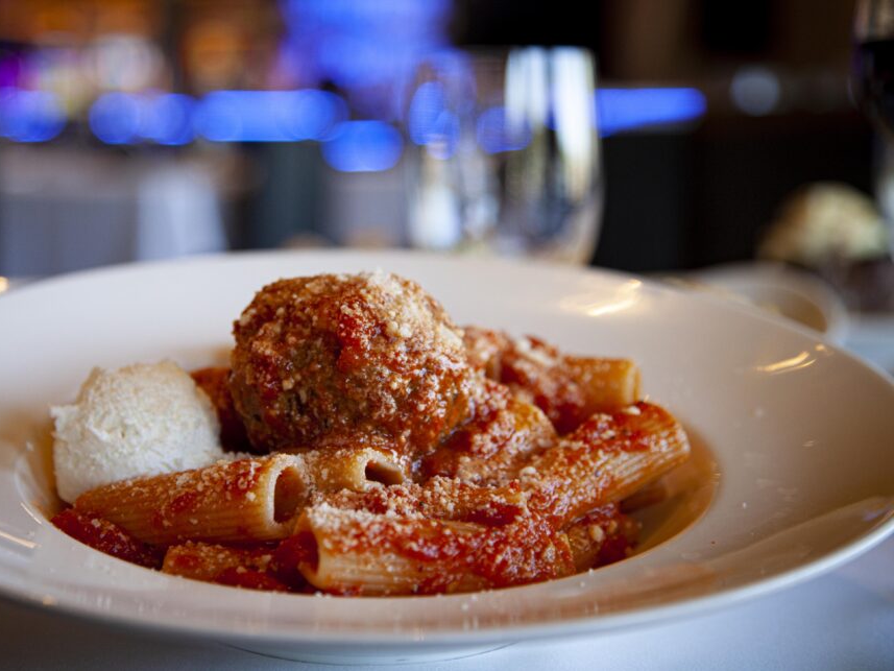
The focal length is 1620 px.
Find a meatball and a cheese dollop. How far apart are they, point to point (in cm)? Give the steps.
Meatball: pixel (349, 362), depth: about 36.3 cm
Cheese dollop: pixel (133, 428), depth: about 38.2 cm
Offset across the image: about 5.4 cm
Depth offset = 38.2 - 36.3 = 1.9 cm
Distance = sqrt(offset across the image^2 + depth offset^2) = sqrt(5.4^2 + 1.9^2) = 5.7 cm
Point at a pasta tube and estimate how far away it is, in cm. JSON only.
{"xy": [428, 540], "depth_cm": 33.1}
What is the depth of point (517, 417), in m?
0.394
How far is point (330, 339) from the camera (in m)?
0.366
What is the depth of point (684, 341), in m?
0.441
